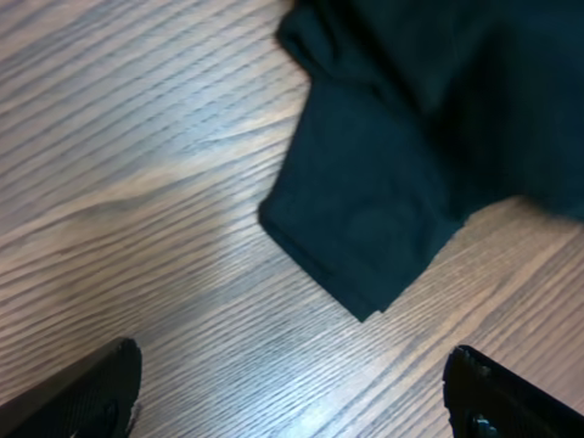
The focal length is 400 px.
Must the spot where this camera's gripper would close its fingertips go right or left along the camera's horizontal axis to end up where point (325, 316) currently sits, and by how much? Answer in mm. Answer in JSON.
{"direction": "right", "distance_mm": 20}

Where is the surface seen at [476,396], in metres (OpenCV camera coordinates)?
(0.038, 0.036, 0.079)

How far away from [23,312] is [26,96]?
104 millimetres

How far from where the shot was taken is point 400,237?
235mm

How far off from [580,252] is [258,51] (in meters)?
0.264

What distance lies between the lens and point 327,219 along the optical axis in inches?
8.70

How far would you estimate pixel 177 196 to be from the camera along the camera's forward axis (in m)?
0.207

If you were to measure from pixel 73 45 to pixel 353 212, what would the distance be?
16.5 cm

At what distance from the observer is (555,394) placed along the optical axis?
283 mm

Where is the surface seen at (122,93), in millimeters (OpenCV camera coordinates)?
(-85, -63, 198)

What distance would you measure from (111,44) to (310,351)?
0.196 metres

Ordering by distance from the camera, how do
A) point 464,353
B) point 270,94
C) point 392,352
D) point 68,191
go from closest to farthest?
point 464,353 → point 68,191 → point 270,94 → point 392,352

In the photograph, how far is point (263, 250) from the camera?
221 millimetres

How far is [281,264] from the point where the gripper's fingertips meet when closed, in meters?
0.129

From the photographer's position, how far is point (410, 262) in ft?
0.796

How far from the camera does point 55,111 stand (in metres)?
0.191

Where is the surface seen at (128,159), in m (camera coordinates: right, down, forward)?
(-0.083, -0.030, 0.200)

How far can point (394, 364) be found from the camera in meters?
0.247

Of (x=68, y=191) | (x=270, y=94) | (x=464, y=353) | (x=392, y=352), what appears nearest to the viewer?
(x=464, y=353)

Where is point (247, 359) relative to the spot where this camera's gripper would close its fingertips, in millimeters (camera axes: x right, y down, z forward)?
(-25, 45, 127)

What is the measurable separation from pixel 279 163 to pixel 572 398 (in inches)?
10.98

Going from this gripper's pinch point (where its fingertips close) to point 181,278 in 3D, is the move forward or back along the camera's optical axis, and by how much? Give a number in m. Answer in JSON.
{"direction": "forward", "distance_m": 0.115}

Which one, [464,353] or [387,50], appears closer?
[464,353]

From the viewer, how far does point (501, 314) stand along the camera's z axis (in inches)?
10.49

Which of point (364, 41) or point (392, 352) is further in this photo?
point (392, 352)

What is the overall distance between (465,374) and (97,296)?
0.586ft
